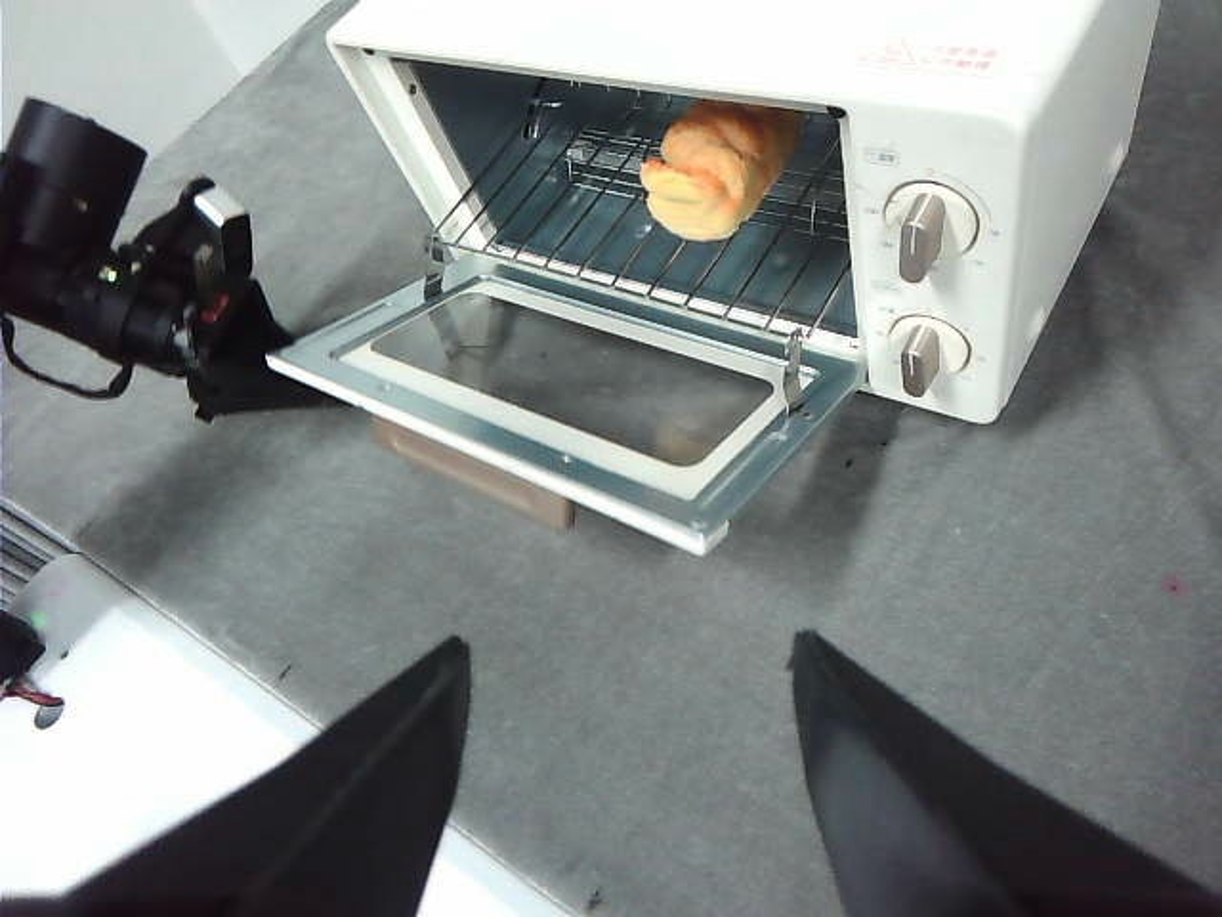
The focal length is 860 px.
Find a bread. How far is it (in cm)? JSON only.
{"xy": [716, 165], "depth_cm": 41.2}
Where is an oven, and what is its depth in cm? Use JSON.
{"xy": [1033, 117], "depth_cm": 29.0}
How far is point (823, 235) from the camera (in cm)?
54.3
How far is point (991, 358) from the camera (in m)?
0.385
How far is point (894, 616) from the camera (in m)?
0.411
